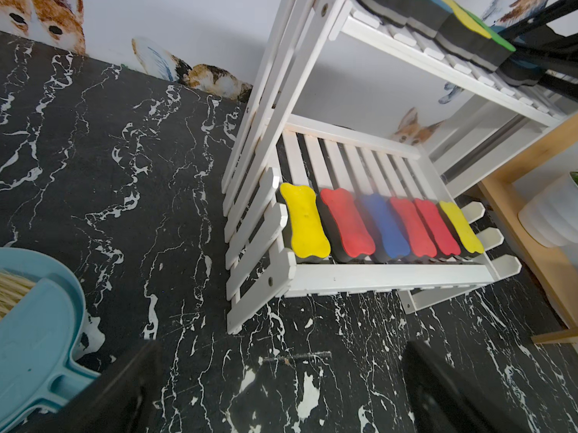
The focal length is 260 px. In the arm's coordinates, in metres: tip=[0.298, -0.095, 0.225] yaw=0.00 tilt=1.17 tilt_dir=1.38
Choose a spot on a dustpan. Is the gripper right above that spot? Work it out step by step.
Dustpan: at (19, 374)
Where the gripper would land: (194, 397)
Error right in the picture ~ -0.138 m
Error up in the picture ~ 0.009 m
Picture right, in the arm's axes = (cos(yaw), sin(yaw)) = (cos(0.00), sin(0.00)) = (1.000, 0.000)
Picture up, in the arm's axes = (-sin(yaw), cos(yaw)) = (0.000, 1.000)
Move = error right * picture right + error up * picture up = -0.138 * (1.000, 0.000) + 0.009 * (0.000, 1.000) = (-0.138, 0.009) m
New position = tip + move = (0.298, -0.095) + (-0.138, 0.009) = (0.160, -0.086) m
Length of the move = sqrt((-0.138)**2 + 0.009**2) = 0.138 m
Lined up (within 0.02 m)? 0.138 >= 0.02, so no
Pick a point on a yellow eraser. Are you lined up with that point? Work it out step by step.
Yellow eraser: at (310, 244)
Where the gripper would land: (194, 397)
Error right in the picture ~ 0.052 m
Error up in the picture ~ 0.090 m
Picture right, in the arm's axes = (cos(yaw), sin(yaw)) = (cos(0.00), sin(0.00)) = (1.000, 0.000)
Picture up, in the arm's axes = (-sin(yaw), cos(yaw)) = (0.000, 1.000)
Move = error right * picture right + error up * picture up = 0.052 * (1.000, 0.000) + 0.090 * (0.000, 1.000) = (0.052, 0.090) m
New position = tip + move = (0.298, -0.095) + (0.052, 0.090) = (0.350, -0.005) m
Length of the move = sqrt(0.052**2 + 0.090**2) = 0.104 m
Lined up (within 0.02 m)? 0.104 >= 0.02, so no
